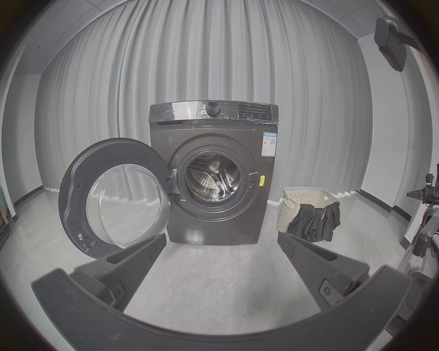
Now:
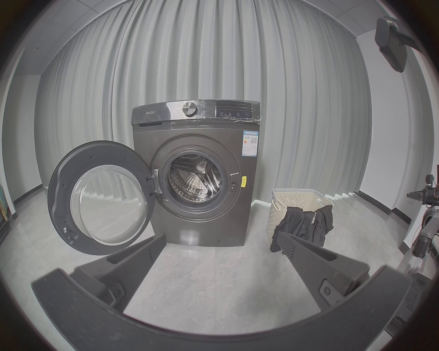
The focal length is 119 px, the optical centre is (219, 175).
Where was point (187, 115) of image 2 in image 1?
[210, 116]
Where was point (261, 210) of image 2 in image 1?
[269, 209]
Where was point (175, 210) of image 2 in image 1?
[192, 210]
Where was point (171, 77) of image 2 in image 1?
[181, 76]
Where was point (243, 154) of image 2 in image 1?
[263, 154]
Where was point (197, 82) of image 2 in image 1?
[207, 83]
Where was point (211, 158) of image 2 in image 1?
[232, 158]
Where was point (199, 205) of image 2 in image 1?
[215, 204]
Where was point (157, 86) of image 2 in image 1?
[166, 86]
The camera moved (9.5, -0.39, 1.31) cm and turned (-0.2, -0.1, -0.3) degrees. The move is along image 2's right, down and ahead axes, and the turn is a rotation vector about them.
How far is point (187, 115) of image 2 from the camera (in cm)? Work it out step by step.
In image 1: (210, 116)
Lens distortion: too large to triangulate
Estimated depth ~ 45.0 cm
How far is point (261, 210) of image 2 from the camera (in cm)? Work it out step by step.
In image 1: (269, 209)
Lens distortion: small
Corrected for the turn = (269, 209) rotated by (0.2, 0.1, 0.3) degrees = (269, 209)
Parallax in x = 269 - 261 = 8 px, too small to triangulate
Estimated depth ~ 111.7 cm
